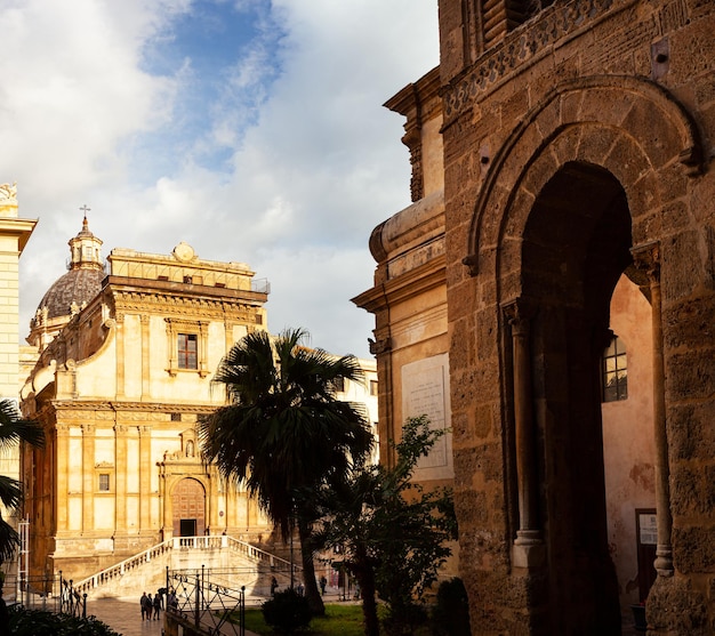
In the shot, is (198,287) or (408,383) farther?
(198,287)

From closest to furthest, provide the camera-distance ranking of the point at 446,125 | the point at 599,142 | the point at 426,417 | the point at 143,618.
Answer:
1. the point at 599,142
2. the point at 446,125
3. the point at 426,417
4. the point at 143,618

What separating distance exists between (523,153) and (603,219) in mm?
1492

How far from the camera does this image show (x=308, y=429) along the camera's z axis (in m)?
19.6

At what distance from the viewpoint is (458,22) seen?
11.9 meters

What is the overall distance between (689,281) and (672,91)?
1.70m

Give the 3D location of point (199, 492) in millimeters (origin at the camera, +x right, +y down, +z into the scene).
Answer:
(-7272, 8034, 46156)

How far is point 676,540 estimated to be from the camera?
7.99m

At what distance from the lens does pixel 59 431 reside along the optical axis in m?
43.7

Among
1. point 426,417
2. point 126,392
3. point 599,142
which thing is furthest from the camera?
point 126,392

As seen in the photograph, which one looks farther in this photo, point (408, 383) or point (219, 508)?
point (219, 508)

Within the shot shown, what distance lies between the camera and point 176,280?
4812 cm

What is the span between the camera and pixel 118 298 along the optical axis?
4584cm

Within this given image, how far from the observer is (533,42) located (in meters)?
10.4

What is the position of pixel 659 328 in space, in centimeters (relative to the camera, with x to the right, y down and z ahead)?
(258, 9, 857)

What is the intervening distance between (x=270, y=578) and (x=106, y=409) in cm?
1086

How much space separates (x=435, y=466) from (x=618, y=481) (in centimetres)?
287

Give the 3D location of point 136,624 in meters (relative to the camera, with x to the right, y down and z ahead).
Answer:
(-6.63, 9.18, 30.12)

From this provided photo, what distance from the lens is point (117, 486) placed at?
44188 mm

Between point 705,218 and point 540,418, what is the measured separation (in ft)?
10.4

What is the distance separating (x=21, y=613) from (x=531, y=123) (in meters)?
9.88

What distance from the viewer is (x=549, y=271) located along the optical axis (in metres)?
10.8

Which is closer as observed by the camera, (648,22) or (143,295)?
(648,22)
